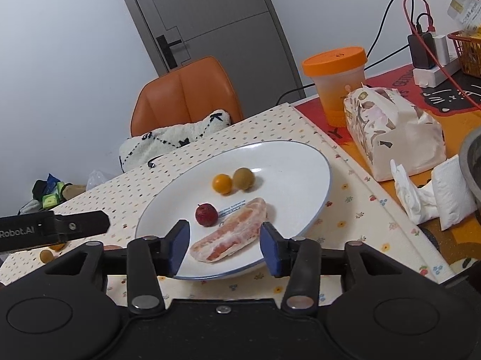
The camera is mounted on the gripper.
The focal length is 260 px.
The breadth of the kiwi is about 1 inch.
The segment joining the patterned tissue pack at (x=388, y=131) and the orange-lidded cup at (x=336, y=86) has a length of 6 inches.
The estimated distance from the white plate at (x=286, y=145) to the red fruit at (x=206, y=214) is 5 inches.
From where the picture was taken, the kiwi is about 11 inches away.
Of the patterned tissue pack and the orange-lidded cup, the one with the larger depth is the orange-lidded cup.
